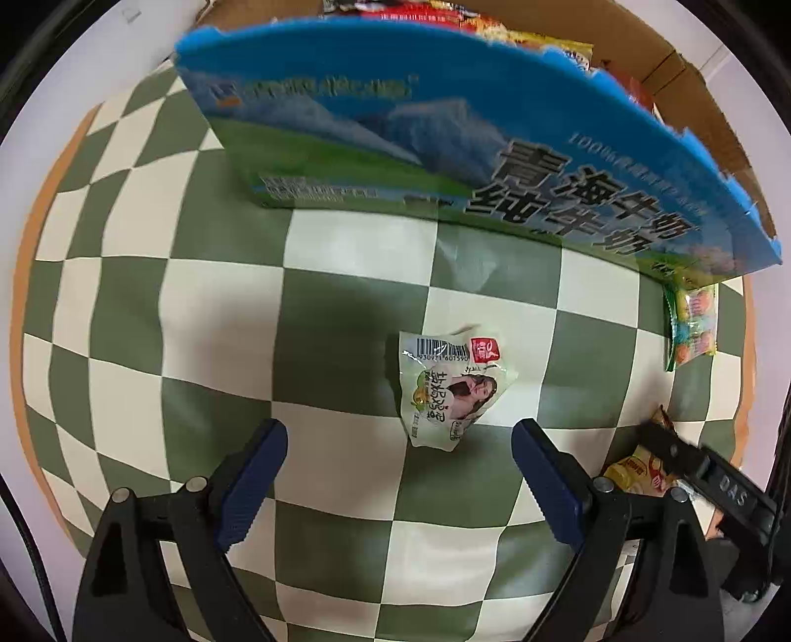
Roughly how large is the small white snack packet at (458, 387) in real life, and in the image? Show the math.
Actual size ≈ 5.5 cm
Opposite edges: (457, 333), (459, 439)
Size in the image = sqrt((459 - 457)^2 + (439 - 333)^2) = 106 px
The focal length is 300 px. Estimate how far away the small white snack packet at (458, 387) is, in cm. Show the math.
Distance from the camera = focal length * actual size / size in the image = 300 * 5.5 / 106 = 15.6 cm
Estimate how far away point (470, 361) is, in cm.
14.7
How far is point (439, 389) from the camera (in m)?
0.147
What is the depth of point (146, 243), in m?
0.132
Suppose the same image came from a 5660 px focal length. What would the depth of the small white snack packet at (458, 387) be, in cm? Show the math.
Distance from the camera = focal length * actual size / size in the image = 5660 * 5.5 / 106 = 293.7 cm
